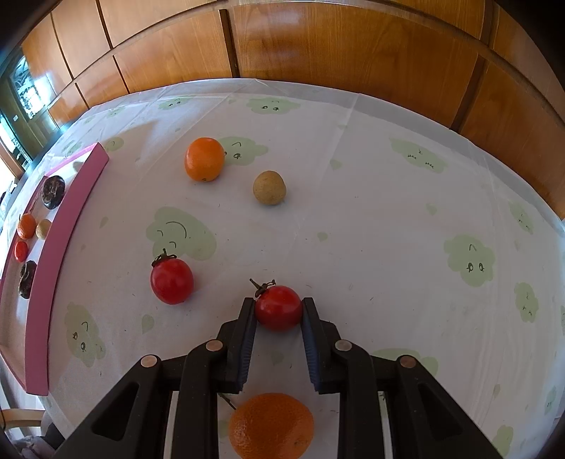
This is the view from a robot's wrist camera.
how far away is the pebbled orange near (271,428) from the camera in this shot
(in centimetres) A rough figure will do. 7 centimetres
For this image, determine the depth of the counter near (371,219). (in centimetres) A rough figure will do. 15 centimetres
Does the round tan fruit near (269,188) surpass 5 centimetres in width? no
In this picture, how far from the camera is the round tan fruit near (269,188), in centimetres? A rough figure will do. 15 centimetres
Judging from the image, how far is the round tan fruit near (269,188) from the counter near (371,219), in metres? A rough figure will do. 0.08 metres
